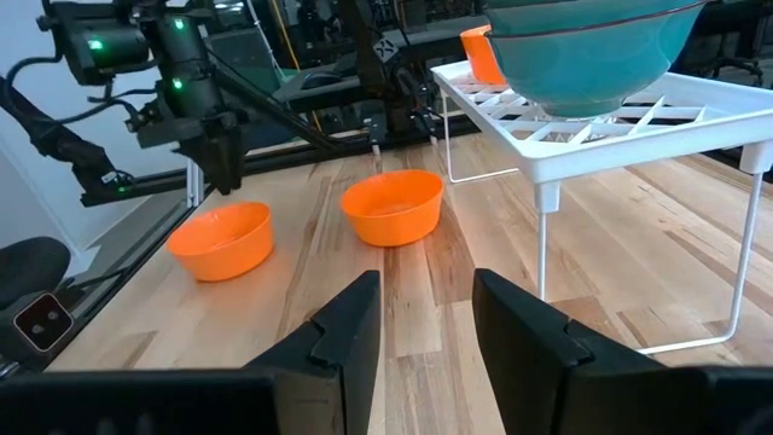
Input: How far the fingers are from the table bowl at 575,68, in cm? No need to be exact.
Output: About 16 centimetres.
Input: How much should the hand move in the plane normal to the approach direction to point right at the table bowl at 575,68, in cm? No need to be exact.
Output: Right: 9 centimetres, then up: 6 centimetres.
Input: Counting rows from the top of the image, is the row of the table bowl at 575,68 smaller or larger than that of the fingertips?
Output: Smaller.
